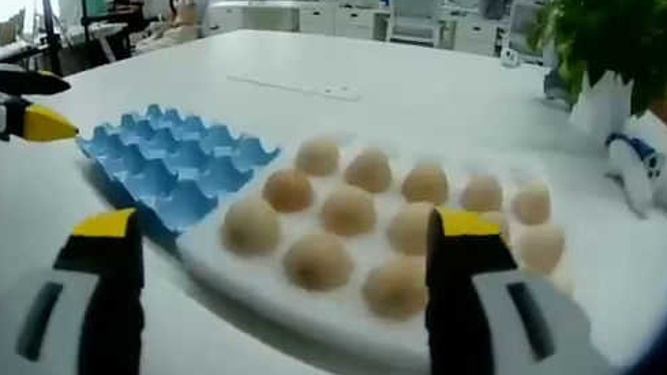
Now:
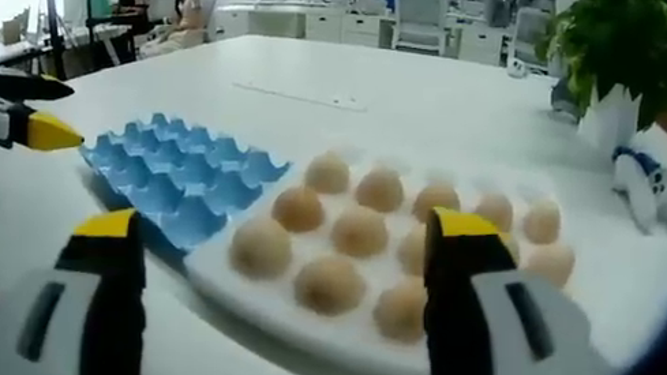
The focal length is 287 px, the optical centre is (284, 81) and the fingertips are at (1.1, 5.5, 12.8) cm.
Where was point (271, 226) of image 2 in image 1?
[262, 206]
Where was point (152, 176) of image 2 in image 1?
[146, 163]
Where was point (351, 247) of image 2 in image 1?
[339, 226]
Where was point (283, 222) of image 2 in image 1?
[272, 203]
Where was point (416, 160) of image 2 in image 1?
[406, 144]
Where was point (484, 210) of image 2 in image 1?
[473, 191]
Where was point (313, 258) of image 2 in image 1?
[302, 236]
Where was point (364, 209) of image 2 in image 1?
[353, 189]
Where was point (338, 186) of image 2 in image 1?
[328, 168]
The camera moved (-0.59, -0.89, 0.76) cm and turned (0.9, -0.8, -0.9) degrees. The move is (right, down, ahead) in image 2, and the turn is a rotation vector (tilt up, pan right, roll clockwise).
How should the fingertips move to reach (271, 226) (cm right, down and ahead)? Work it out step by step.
Same point in image 1: (262, 206)
Lens distortion: too large to triangulate
Estimated depth ≈ 16.9 cm
Right of the camera ≈ -0.8 cm
Down from the camera ≈ 9.4 cm
Offset = (right, down, depth) − fingertips = (-0.8, 9.4, 16.9) − (1.1, 5.5, 12.8) = (-1.9, 3.9, 4.1) cm
Is that point where the fingertips would close? no
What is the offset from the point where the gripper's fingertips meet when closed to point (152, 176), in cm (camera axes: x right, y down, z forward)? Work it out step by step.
Same point in image 1: (146, 163)
Lens distortion: too large to triangulate
Estimated depth ≈ 23.6 cm
Right of the camera ≈ -12.4 cm
Down from the camera ≈ 8.9 cm
Offset = (right, down, depth) − fingertips = (-12.4, 8.9, 23.6) − (1.1, 5.5, 12.8) = (-13.5, 3.4, 10.8) cm
Is that point where the fingertips would close? no
